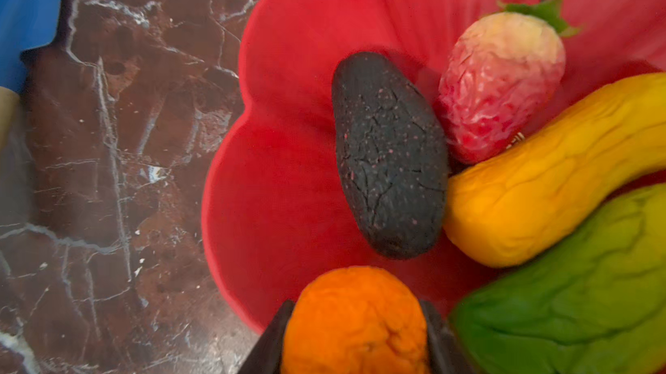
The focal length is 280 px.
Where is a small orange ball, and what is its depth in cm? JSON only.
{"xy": [356, 338], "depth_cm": 6.5}
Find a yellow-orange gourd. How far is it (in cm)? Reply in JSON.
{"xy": [653, 123], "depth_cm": 11.0}
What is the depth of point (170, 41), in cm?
18.8
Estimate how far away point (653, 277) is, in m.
0.093
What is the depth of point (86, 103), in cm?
18.3
